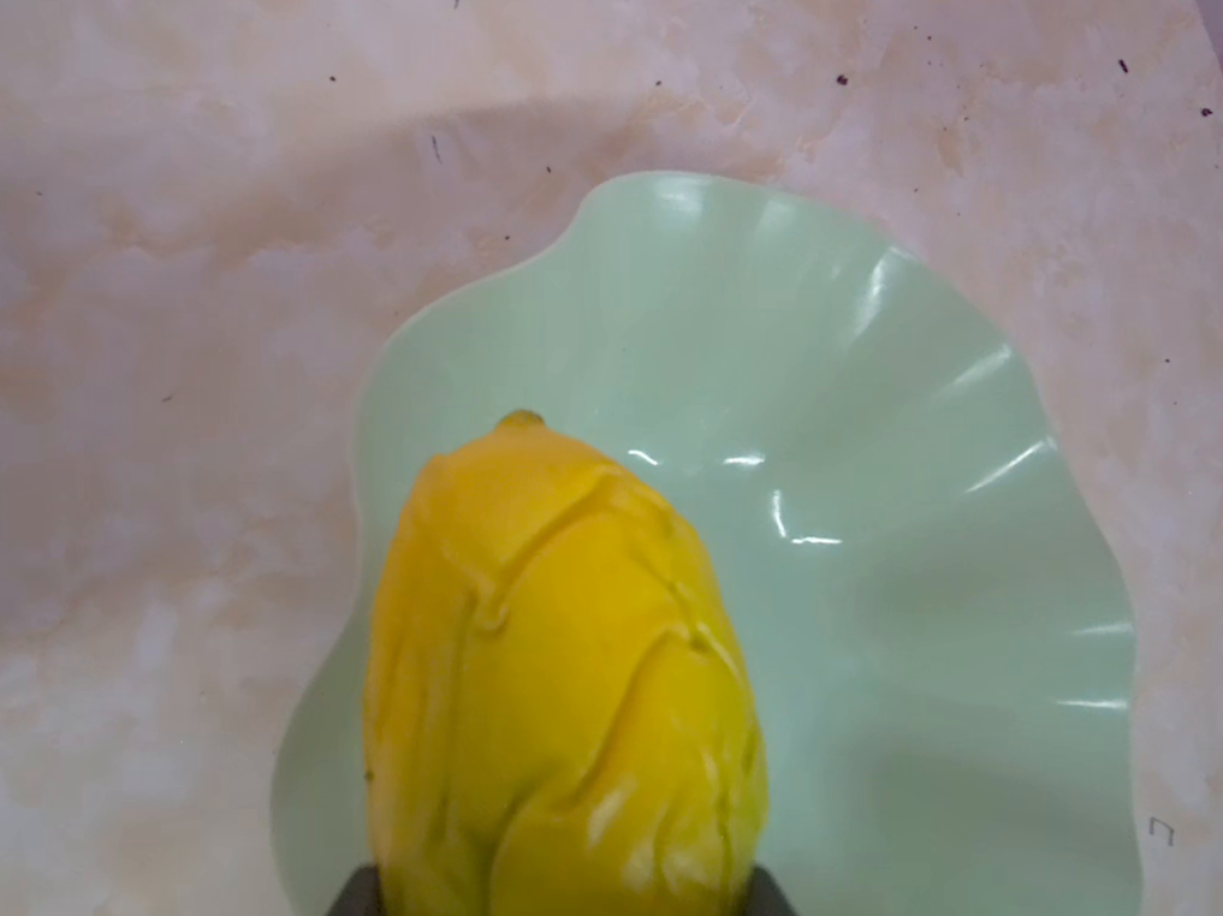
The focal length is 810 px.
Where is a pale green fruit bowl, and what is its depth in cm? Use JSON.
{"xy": [724, 329], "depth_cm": 22.1}
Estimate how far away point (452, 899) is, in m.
0.079
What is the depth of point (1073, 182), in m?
0.367
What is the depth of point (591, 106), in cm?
26.3
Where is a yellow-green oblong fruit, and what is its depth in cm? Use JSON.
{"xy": [556, 720], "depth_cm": 8.0}
